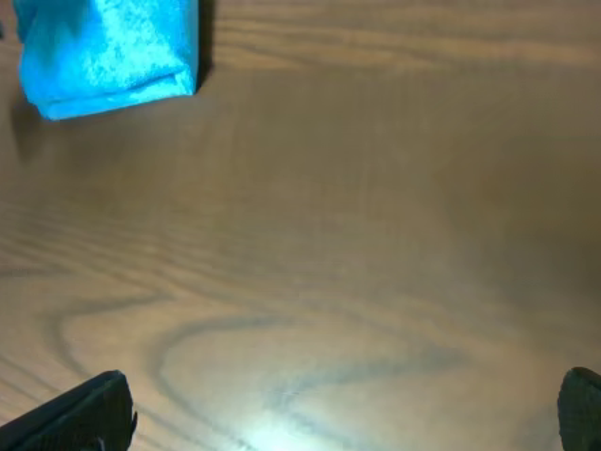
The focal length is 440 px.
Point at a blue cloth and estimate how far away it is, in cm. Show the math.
Location: (112, 48)
Edges: (22, 59), (197, 59)
Span in pixels = 197 - 22 = 175 px
True span: about 13.9 cm
Depth = focal length * true span / span in pixels = 440 * 13.9 / 175 = 34.9 cm
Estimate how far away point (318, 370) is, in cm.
25.9
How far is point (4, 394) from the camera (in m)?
0.323
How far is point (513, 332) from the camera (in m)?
0.233
